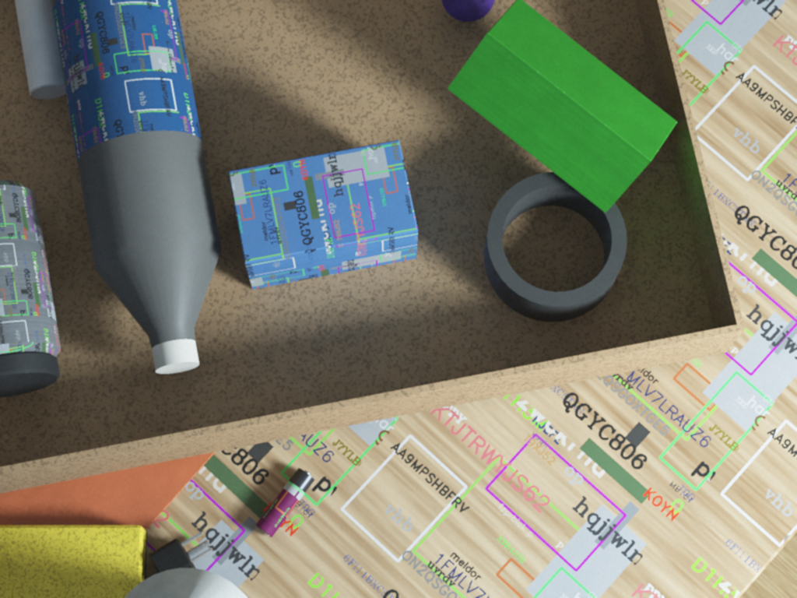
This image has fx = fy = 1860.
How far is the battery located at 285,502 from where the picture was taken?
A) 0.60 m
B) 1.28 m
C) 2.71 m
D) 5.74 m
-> B
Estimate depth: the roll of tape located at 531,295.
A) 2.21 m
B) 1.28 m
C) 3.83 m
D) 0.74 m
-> B
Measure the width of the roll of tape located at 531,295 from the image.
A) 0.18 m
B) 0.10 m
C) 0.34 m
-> B
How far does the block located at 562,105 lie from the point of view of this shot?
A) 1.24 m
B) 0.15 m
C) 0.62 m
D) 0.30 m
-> A
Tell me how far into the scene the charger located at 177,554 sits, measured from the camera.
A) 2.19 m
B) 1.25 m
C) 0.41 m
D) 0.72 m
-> B
